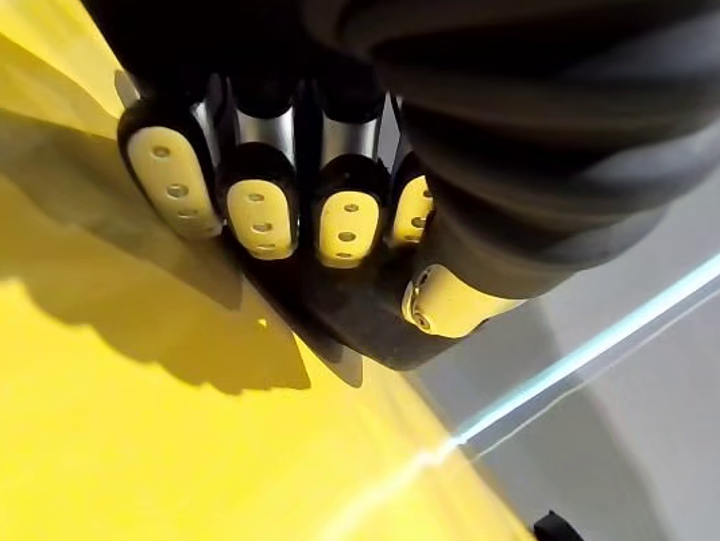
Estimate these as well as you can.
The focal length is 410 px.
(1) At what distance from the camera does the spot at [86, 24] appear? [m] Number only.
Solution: 0.17
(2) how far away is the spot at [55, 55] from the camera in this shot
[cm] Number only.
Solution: 13
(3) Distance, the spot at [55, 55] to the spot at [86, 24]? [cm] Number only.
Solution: 6
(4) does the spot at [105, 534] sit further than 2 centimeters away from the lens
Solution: Yes.
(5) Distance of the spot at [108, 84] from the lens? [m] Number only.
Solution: 0.14
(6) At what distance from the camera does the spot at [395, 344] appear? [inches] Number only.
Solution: 6
